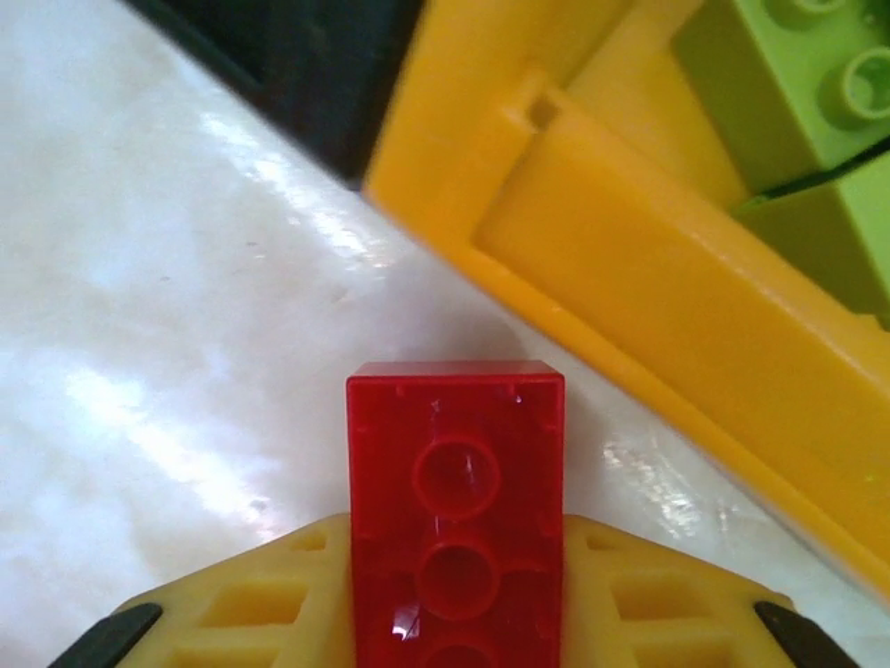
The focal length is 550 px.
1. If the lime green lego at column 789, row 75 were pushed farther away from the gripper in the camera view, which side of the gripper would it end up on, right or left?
Right.
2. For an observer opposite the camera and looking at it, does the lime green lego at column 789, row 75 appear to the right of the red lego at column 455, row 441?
No.
